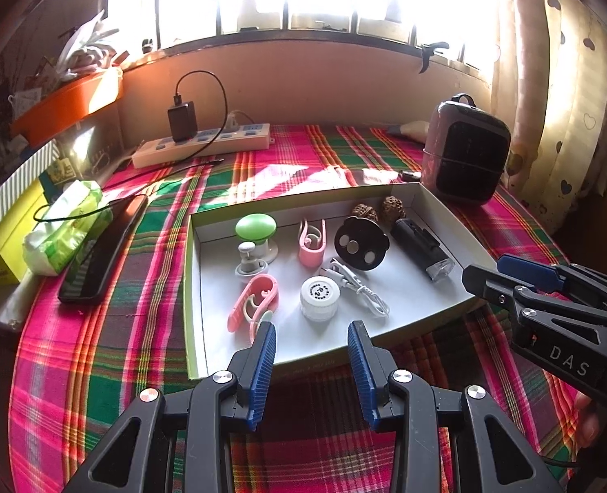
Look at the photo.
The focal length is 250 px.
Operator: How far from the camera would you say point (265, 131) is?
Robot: approx. 386 millimetres
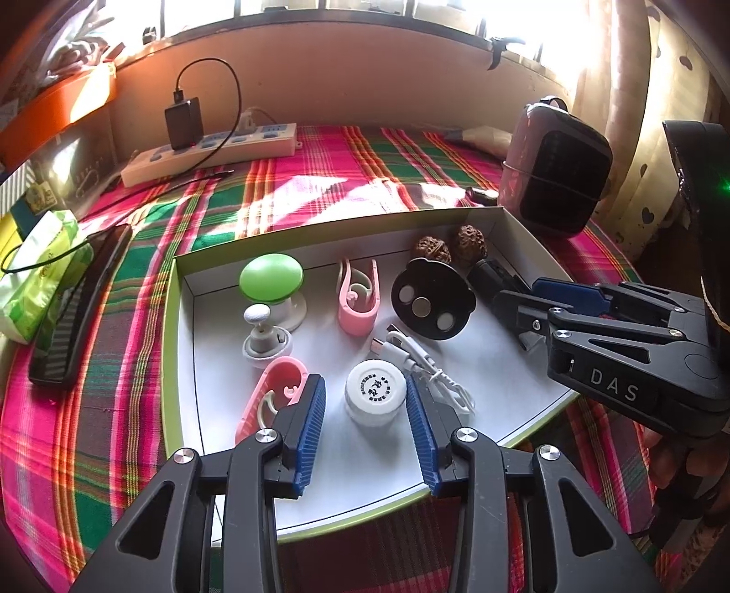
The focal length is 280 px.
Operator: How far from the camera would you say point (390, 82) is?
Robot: approx. 354 millimetres
